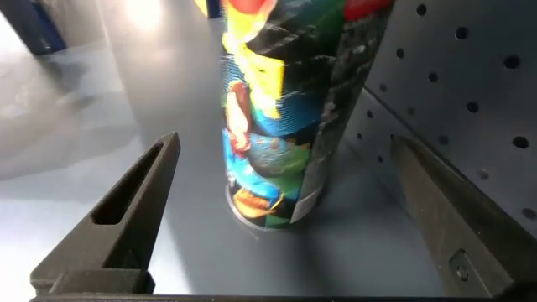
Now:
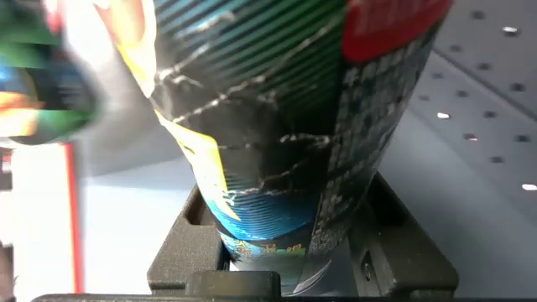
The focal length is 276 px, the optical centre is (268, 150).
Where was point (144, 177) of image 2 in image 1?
[32, 182]
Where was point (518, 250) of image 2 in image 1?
[392, 248]
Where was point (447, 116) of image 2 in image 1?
hidden
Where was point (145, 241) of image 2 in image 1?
[15, 248]
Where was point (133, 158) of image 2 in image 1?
[25, 162]
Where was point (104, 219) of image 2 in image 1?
out of view
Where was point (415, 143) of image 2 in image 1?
hidden
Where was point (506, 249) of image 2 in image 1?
[380, 248]
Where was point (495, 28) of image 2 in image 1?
hidden
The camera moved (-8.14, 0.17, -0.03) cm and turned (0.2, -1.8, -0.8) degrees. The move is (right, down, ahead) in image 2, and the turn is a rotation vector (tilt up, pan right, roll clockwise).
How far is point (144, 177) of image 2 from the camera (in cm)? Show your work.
Same point in image 1: (32, 182)
Lens distortion: small
With the camera's turn undone = (32, 182) rotated by (-0.2, 1.8, 0.8) degrees = (46, 179)
Shift in x = 46 - 144 = -98 px
Pixels from centre = 46 - 268 = -222 px
Depth = (focal length × move right - pixels from centre × move ahead) / shift = (276 × (-8.14) - (-222) × (-0.03)) / (-98) = (-2246.64 - 6.66) / (-98) = -2253.3 / (-98) = 23.0 cm
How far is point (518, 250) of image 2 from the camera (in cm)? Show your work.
Same point in image 1: (392, 248)
Lens distortion: small
With the camera's turn undone = (392, 248) rotated by (-0.2, 1.8, 0.8) degrees = (401, 252)
Shift in x = 401 - 518 = -117 px
Pixels from centre = 401 - 268 = 133 px
Depth = (focal length × move right - pixels from centre × move ahead) / shift = (276 × (-8.14) - 133 × (-0.03)) / (-117) = (-2246.64 - (-3.99)) / (-117) = -2242.65 / (-117) = 19.2 cm
